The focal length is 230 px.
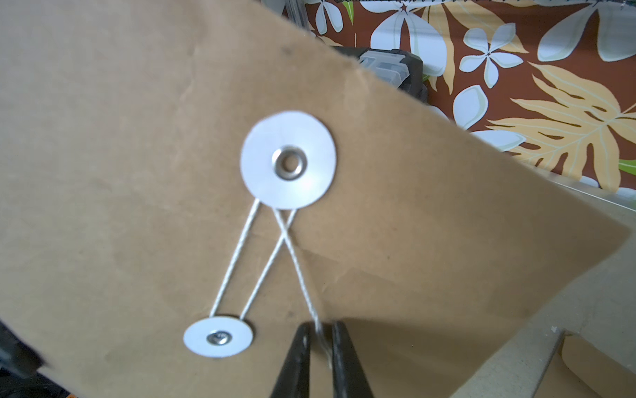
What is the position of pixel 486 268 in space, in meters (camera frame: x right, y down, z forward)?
(0.061, 0.023, 0.084)

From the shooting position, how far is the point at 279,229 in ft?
0.25

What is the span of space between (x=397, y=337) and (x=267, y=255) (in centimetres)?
6.3

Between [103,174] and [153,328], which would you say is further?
[153,328]

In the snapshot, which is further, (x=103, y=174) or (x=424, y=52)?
(x=424, y=52)

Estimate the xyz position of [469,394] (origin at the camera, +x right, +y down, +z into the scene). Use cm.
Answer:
(18.0, 21.6, 27.5)

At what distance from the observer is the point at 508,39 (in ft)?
1.22

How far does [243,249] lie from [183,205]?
2.2cm

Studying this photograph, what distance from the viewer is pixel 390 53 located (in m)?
0.43

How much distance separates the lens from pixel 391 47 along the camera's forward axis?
1.722 feet

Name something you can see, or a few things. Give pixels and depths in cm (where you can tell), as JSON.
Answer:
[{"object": "white string", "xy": [300, 275]}, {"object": "large white disc", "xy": [288, 164], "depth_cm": 6.8}, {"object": "small disc", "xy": [218, 336], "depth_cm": 9.1}]

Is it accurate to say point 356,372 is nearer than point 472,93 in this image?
Yes

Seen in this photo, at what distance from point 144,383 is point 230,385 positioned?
3.8 centimetres

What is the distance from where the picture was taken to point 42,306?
8.6 cm

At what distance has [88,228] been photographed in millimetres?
74

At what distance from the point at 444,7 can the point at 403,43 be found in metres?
0.10

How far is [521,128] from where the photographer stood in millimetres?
432

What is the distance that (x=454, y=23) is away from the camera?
41.0cm
